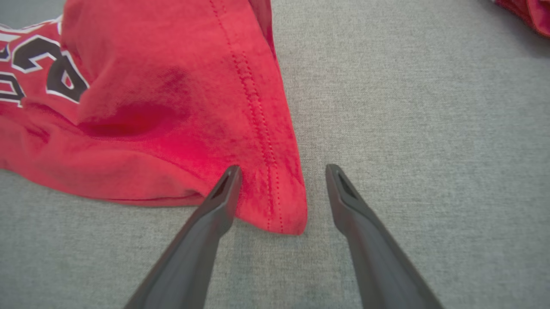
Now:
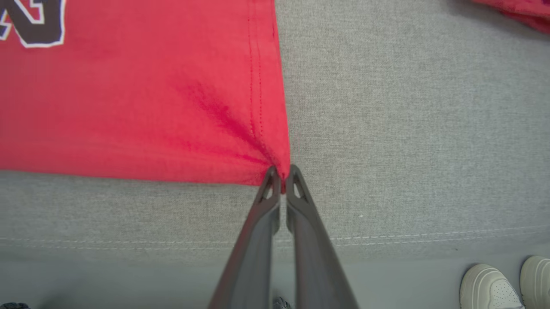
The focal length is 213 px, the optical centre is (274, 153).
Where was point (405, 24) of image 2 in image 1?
[489, 70]
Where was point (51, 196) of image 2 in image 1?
[90, 272]
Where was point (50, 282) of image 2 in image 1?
out of view
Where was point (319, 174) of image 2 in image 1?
[426, 254]
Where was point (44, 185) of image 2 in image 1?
[85, 259]
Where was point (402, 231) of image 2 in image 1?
out of view
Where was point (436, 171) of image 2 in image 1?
out of view
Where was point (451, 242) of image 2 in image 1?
out of view
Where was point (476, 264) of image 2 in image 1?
out of view
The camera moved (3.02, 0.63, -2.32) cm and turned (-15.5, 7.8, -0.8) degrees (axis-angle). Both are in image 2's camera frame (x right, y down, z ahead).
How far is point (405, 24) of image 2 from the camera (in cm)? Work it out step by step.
Match in image 1: (489, 70)
Lens distortion: too large to triangulate
Estimated depth ≈ 16.7 cm
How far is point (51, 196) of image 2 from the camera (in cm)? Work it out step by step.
Match in image 1: (90, 272)
Lens distortion: too large to triangulate
Estimated depth ≈ 14.0 cm
